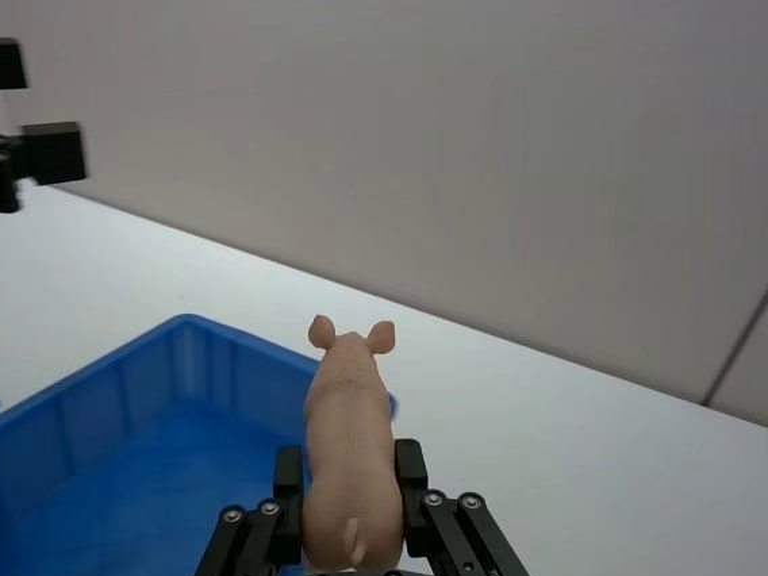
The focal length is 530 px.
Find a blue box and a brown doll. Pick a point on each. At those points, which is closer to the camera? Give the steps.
Blue box: at (60, 521), depth ≈ 31.4 cm
Brown doll: at (352, 510), depth ≈ 14.4 cm
Comparison: 14.4 < 31.4
Closer to the camera: brown doll
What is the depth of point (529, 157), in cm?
48.4
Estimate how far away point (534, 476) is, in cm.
39.6
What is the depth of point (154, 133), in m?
0.682
